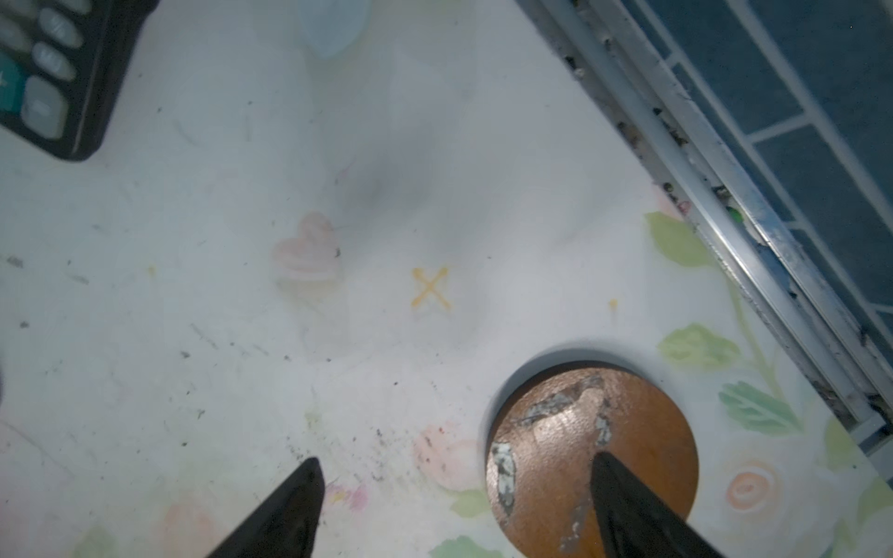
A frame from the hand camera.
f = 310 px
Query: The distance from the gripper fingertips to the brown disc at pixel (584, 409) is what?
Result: 9.3 cm.
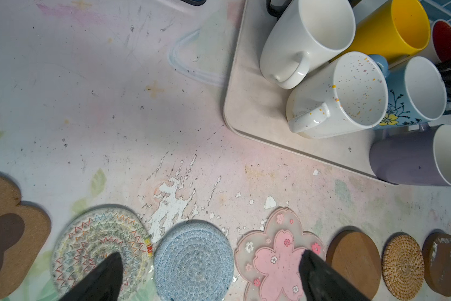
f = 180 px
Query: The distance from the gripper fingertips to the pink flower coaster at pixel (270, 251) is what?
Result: 22.0 cm.
